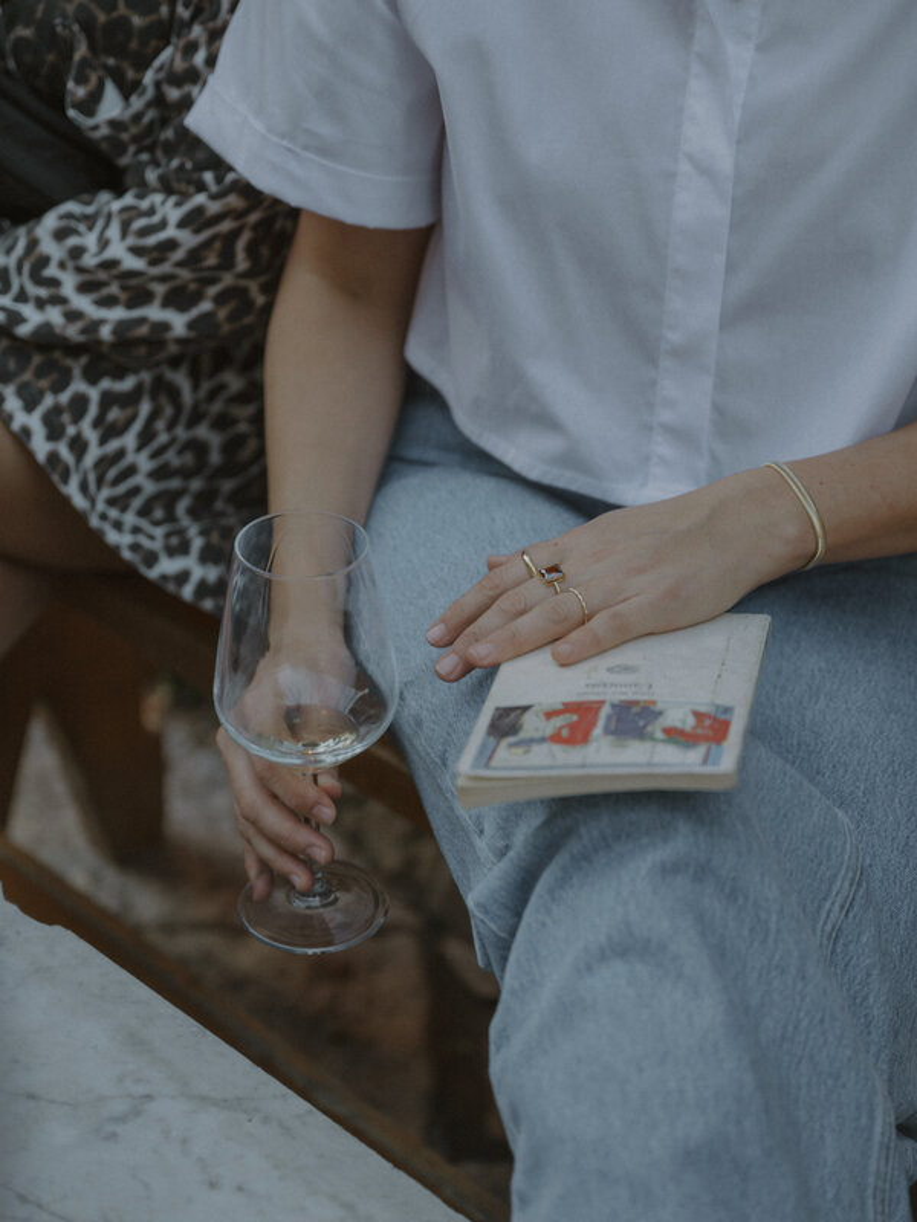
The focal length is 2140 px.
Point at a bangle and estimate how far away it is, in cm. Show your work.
Position in the image: (807, 509)
Opposite edges: (784, 463), (823, 555)
Size in pixels = √((823 - 784)² + (555 - 463)²) = 100 px
Real size ≈ 5.0 cm
Depth = focal length × real size / size in pixels = 2140 × 5.0 / 100 = 107.0 cm
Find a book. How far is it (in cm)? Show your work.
Position in the image: (618, 717)
Opposite edges: (459, 762), (755, 677)
Size in pixels = √((755 - 459)² + (762 - 677)²) = 308 px
Real size ≈ 13.6 cm
Depth = focal length × real size / size in pixels = 2140 × 13.6 / 308 = 94.5 cm
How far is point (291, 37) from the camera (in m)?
1.142
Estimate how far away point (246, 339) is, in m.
1.342
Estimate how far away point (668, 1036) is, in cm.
87.5
